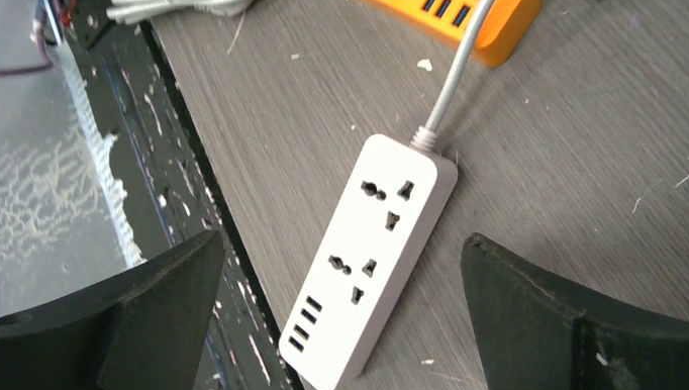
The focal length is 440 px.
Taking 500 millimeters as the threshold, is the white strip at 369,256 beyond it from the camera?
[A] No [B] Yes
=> [A] No
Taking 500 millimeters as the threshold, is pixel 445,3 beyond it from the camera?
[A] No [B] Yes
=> [A] No
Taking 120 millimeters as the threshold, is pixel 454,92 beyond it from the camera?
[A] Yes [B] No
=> [A] Yes
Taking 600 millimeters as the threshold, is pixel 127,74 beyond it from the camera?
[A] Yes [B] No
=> [B] No
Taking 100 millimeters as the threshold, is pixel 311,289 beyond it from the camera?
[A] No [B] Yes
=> [B] Yes
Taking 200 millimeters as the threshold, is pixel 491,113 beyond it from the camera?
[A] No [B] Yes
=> [B] Yes
